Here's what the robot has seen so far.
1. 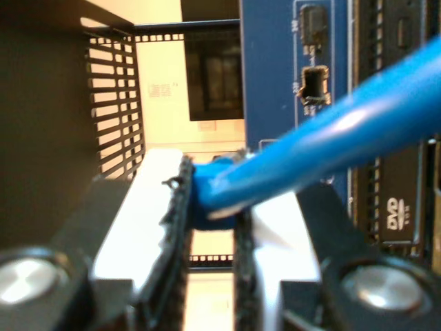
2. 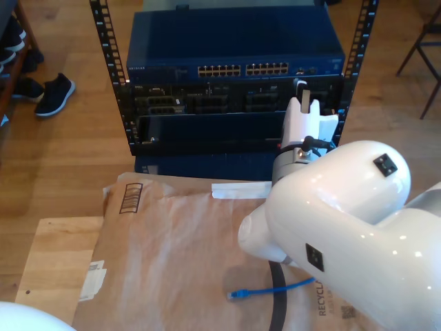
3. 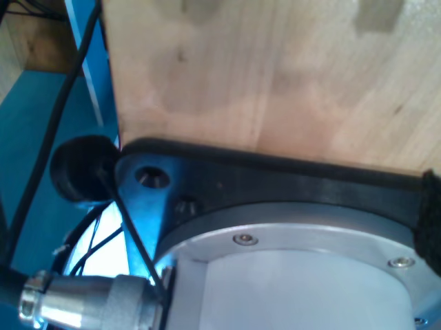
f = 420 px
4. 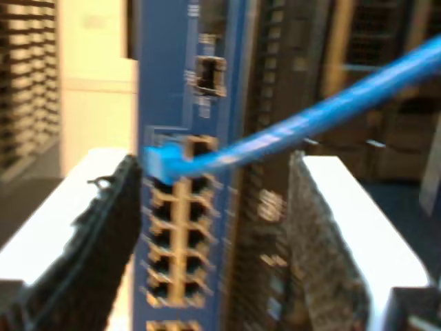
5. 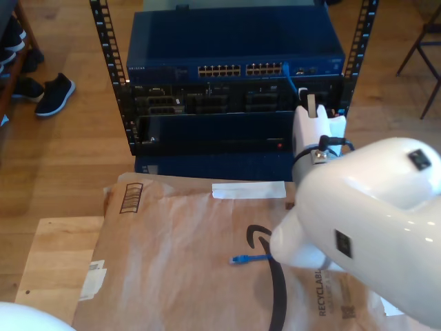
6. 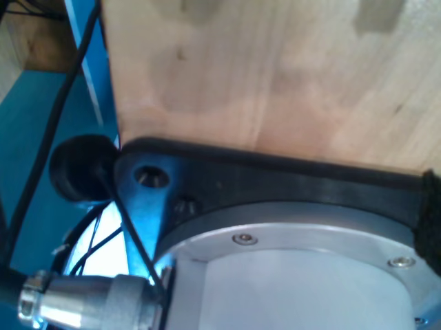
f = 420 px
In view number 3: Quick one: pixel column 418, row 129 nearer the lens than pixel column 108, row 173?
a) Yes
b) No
a
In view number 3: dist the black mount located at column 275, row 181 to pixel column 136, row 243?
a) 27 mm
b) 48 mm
b
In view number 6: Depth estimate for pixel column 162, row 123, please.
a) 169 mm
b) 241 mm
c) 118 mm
c
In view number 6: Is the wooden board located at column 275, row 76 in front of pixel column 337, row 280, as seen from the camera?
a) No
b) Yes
b
